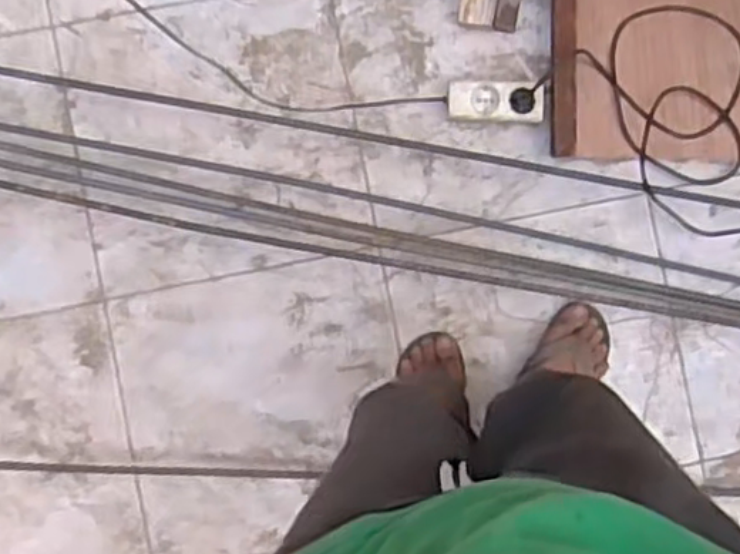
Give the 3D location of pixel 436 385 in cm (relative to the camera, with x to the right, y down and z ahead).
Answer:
(9.7, 15.1, 132.5)

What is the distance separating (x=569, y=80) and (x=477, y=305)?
0.354m

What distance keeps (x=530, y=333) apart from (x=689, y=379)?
242mm

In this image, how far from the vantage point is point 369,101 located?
134.4 cm

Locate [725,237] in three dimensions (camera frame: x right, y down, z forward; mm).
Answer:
(524, -57, 1303)

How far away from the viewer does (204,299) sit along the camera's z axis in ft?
4.564

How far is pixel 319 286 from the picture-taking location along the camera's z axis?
136.8 centimetres

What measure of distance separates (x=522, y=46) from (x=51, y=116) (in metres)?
0.695

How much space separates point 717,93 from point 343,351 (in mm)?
671

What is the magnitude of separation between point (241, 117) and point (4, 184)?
0.339 metres

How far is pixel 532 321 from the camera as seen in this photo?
132.7 cm

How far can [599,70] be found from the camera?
4.217 feet

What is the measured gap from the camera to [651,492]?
2.113ft

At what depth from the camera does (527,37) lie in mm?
1306

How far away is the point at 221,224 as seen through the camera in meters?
1.368

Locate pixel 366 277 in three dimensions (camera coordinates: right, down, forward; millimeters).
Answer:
(-2, -2, 1355)

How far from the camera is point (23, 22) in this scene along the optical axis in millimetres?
1381

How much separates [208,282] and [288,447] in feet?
0.881
